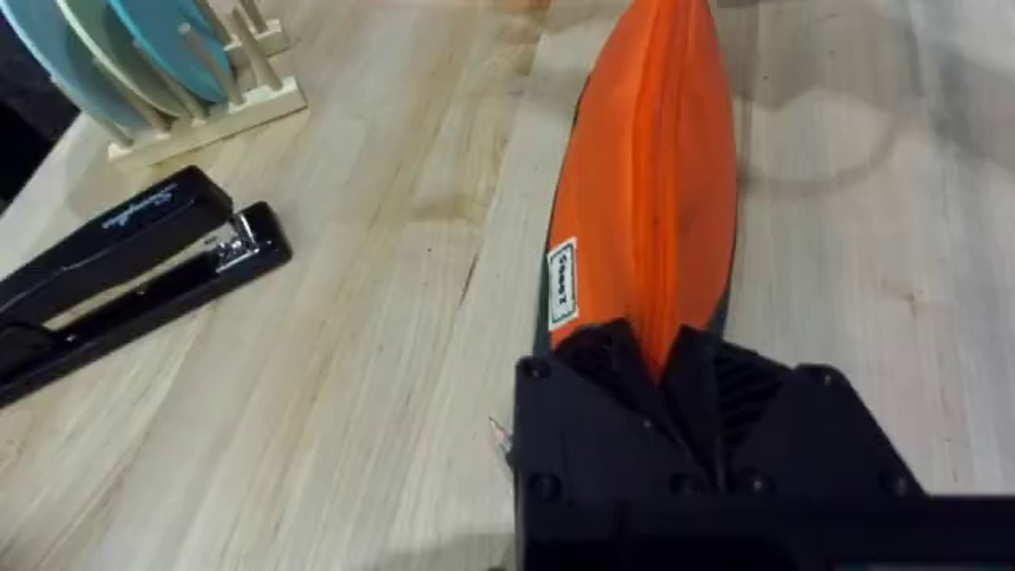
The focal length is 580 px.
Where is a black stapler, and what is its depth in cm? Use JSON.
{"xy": [118, 248], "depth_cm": 27.2}
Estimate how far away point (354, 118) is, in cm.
37.4
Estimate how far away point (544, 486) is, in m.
0.108
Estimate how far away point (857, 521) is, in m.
0.089
